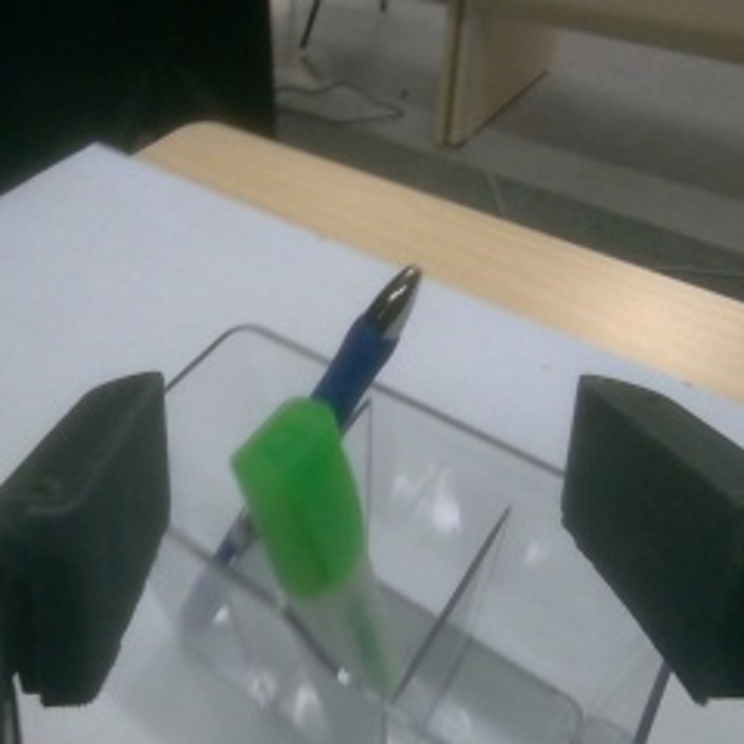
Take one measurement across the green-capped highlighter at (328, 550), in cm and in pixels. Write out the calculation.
Real size ≈ 2.0 cm
Endpoints: (274, 568), (363, 540)
Size in the image = sqrt((363 - 274)^2 + (568 - 540)^2) = 93 px
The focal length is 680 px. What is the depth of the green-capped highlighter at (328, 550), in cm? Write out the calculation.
Depth = focal length * real size / size in the image = 680 * 2.0 / 93 = 14.6 cm
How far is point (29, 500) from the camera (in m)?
0.066
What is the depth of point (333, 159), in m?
1.764
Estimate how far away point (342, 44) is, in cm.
223.7
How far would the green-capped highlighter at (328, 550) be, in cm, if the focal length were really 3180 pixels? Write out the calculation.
Depth = focal length * real size / size in the image = 3180 * 2.0 / 93 = 68.4 cm
